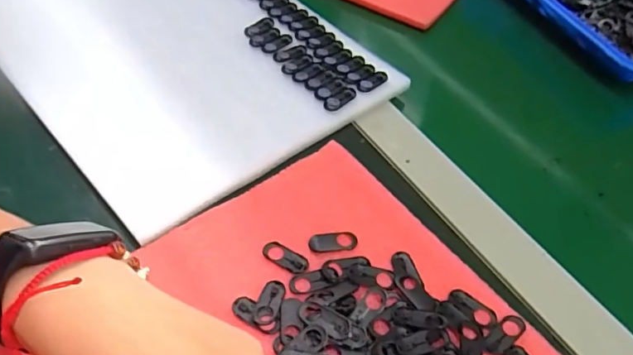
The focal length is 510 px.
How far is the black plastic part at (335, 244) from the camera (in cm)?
33.7
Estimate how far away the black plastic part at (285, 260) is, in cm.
33.0
